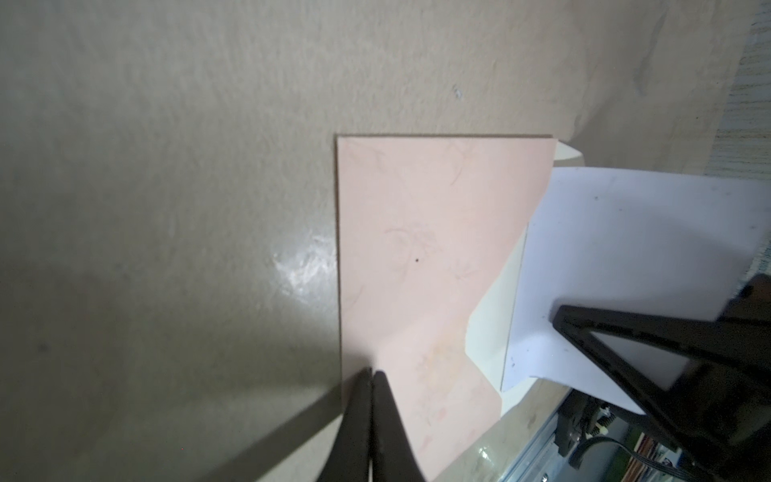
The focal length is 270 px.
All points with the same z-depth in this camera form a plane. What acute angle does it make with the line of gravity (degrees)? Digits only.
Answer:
50
